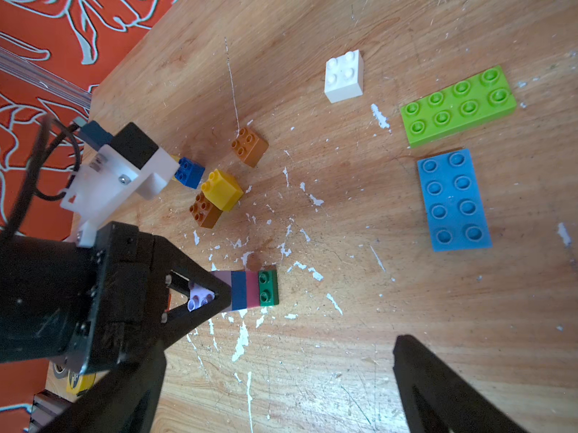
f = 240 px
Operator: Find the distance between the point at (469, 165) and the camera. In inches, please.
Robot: about 6.8 in
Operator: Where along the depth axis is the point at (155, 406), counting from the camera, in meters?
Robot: about 0.090 m
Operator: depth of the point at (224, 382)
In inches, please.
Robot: about 10.2 in
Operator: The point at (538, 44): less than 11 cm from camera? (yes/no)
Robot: no
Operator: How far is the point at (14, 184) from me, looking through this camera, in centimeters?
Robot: about 56.0 cm
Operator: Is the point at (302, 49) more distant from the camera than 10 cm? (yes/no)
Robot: yes
